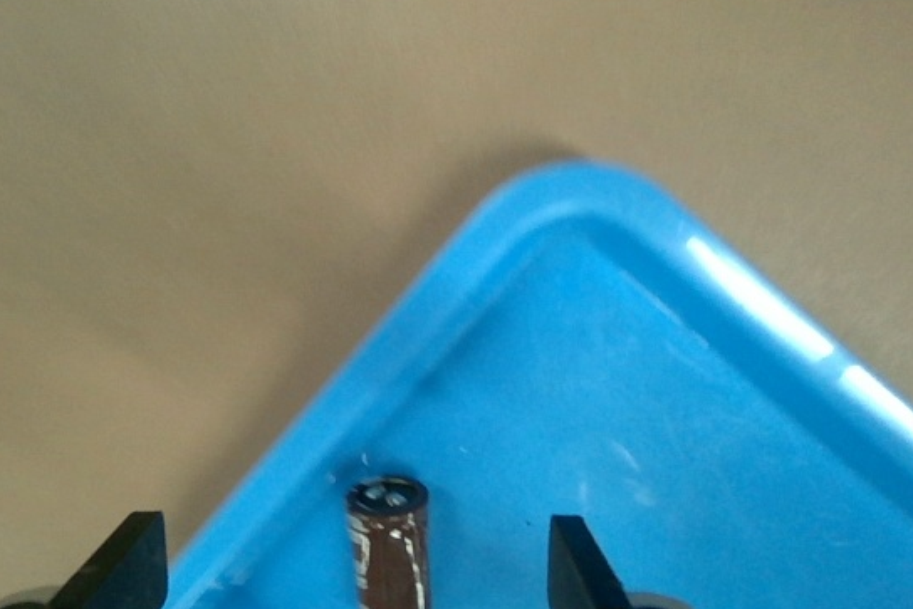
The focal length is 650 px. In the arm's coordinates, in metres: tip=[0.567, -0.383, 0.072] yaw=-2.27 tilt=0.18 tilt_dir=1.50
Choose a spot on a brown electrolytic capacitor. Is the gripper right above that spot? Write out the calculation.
Brown electrolytic capacitor: pixel (395, 576)
Where the gripper would land: (398, 438)
Error right in the picture ~ 0.002 m
Error up in the picture ~ -0.037 m
Picture right, in the arm's axes = (cos(yaw), sin(yaw)) = (cos(-2.27), sin(-2.27)) = (-0.644, -0.765)
Picture up, in the arm's axes = (-sin(yaw), cos(yaw)) = (0.765, -0.644)
Move = error right * picture right + error up * picture up = 0.002 * (-0.644, -0.765) + (-0.037) * (0.765, -0.644) = (-0.030, 0.022) m
Goal = tip + move = (0.567, -0.383) + (-0.030, 0.022) = (0.537, -0.361) m
Length of the move = sqrt((-0.030)**2 + 0.022**2) = 0.037 m
Lined up (within 0.02 m)? 0.037 >= 0.02, so no
